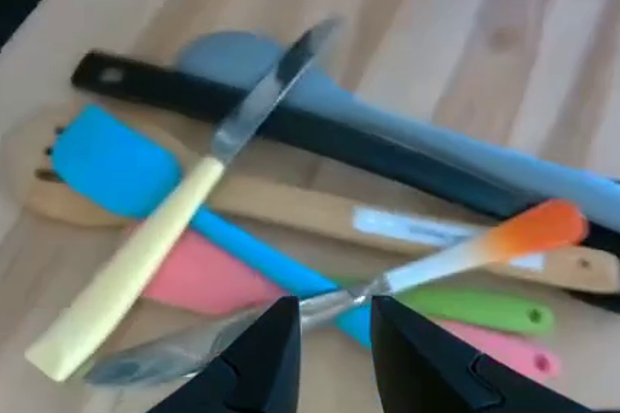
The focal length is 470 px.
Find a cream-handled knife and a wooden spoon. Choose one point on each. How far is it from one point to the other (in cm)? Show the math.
Cream-handled knife: pixel (161, 240), depth ≈ 19.5 cm
Wooden spoon: pixel (317, 214), depth ≈ 21.7 cm
Offset across the image ≈ 6.7 cm
Depth offset = 21.7 - 19.5 = 2.2 cm
Straight-line distance = sqrt(offset across the image^2 + depth offset^2) = sqrt(6.7^2 + 2.2^2) = 7.1 cm
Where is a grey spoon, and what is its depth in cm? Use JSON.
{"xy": [461, 155], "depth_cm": 23.1}
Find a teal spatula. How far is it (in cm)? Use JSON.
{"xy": [122, 161], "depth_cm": 20.8}
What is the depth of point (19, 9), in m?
0.262
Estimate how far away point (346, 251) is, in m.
0.223
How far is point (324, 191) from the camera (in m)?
0.236
